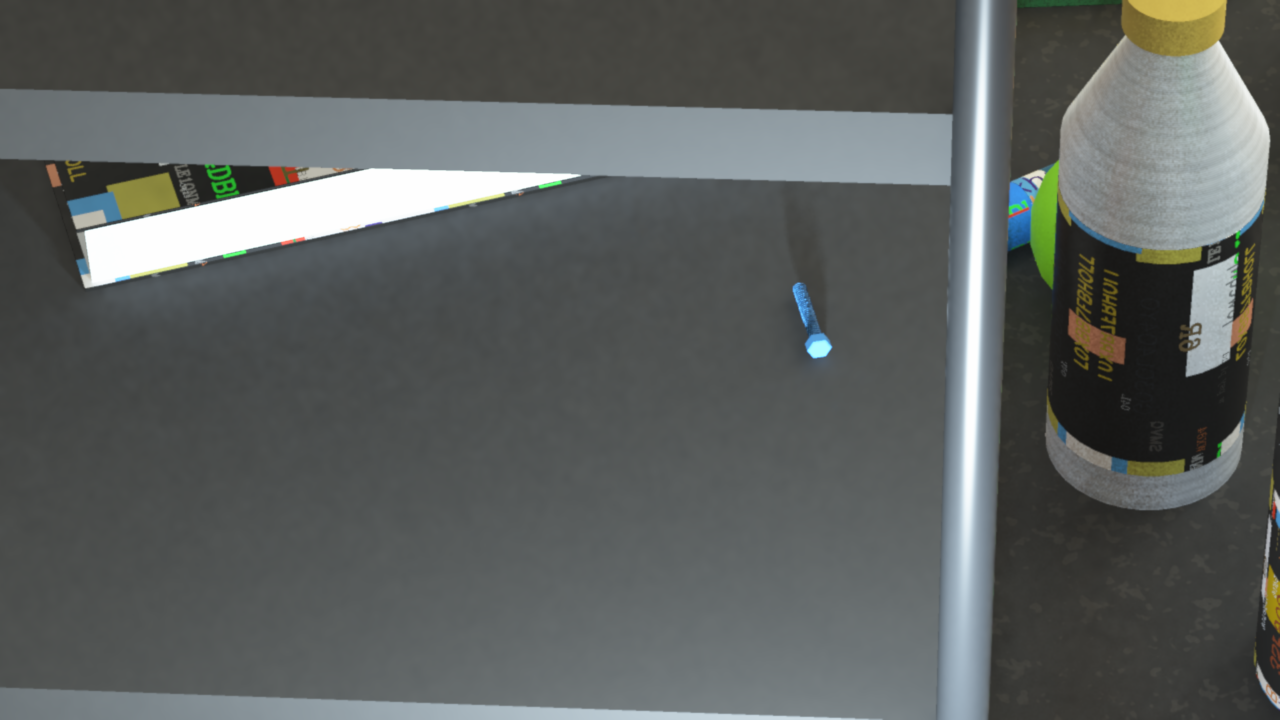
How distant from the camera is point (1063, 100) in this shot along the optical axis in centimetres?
155.8

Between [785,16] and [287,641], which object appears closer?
[785,16]

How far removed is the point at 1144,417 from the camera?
1385mm

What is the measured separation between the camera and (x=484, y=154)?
0.807m

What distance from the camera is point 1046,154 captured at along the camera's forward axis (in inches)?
60.52

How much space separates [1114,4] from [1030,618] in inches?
11.86

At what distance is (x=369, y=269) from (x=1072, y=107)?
397 mm

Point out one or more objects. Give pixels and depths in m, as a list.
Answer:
- bottle (1156, 264): 1.341 m

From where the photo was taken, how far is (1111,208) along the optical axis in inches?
52.48

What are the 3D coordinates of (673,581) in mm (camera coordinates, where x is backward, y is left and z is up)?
(-932, -7, -46)

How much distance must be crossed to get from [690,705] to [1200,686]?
0.479 metres

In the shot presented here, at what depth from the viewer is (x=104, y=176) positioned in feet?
3.285

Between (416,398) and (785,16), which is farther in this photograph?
(416,398)

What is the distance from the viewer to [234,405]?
0.974m

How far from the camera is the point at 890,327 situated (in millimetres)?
986

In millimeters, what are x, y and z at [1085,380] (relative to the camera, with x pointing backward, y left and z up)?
(-1386, -137, -6)

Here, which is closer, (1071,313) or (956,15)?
(956,15)

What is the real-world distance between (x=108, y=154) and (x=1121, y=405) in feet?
2.043
